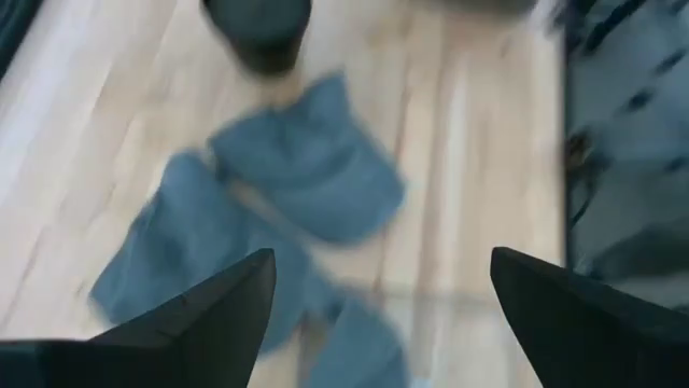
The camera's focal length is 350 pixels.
For this image, determine the depth of the spot at pixel (122, 47). Measure in mm. Roughly is fine. Say it as you would aloud.
Answer: Four hundred forty millimetres
camera to the spot at pixel (447, 346) distance pls
Measure in mm. Roughly is fine. Say it as you would aloud.
Answer: Three hundred eighty millimetres
Estimate depth: the spot at pixel (462, 274). Measure in mm. Roughly is fine. Say it as you would aloud.
Answer: Four hundred eight millimetres
If I'm looking through this camera, how far away is the spot at pixel (574, 267), in mm? Roughly is fine. Say it as you would aloud.
Answer: Four hundred twenty-five millimetres
Please tell me the depth of the spot at pixel (350, 30) as seen from the camera. Measure in mm. Roughly is fine. Say it as you would aloud.
Answer: Four hundred eighty-four millimetres
